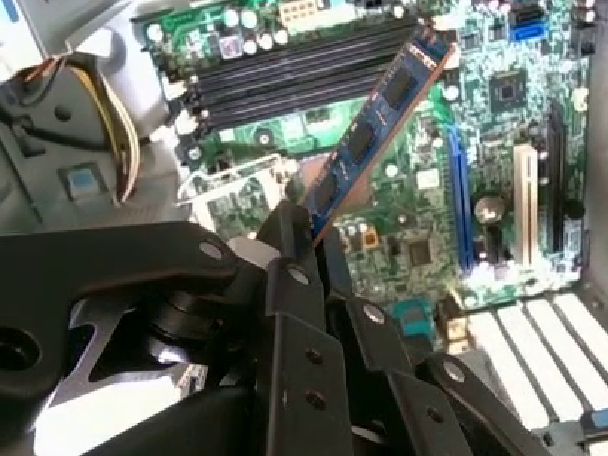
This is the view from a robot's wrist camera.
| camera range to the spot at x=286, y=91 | 33.8 centimetres. |
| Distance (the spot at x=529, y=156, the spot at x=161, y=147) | 22.4 centimetres. |
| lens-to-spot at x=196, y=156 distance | 35.7 centimetres. |
